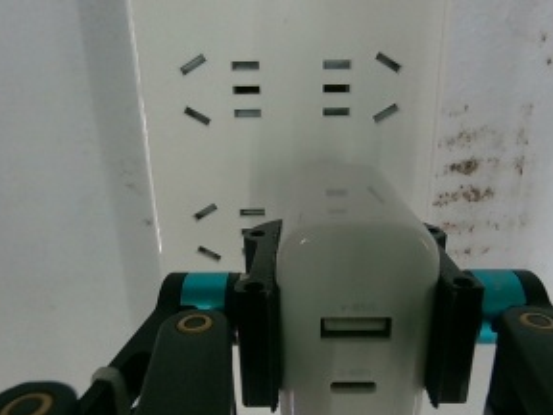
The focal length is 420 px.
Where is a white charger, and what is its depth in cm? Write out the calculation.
Location: (358, 252)
Opposite edges: (281, 305), (431, 305)
Size in the image = 431 − 281 = 150 px
Actual size ≈ 2.9 cm
Distance from the camera = focal length × actual size ÷ size in the image = 420 × 2.9 ÷ 150 = 8.1 cm
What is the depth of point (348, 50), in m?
0.114
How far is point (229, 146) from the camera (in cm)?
12.1
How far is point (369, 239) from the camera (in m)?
0.076
